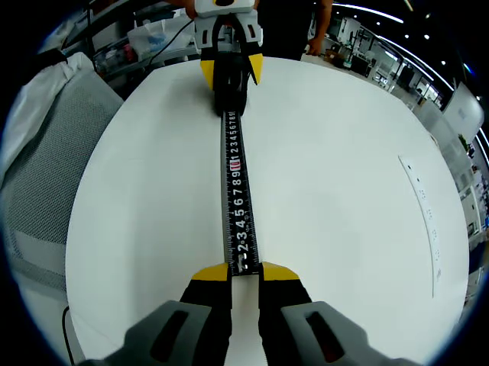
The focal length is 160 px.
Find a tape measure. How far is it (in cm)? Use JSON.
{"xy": [243, 261], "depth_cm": 11.7}
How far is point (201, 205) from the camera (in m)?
0.15
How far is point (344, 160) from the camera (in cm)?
19.6
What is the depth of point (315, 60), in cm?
280.6
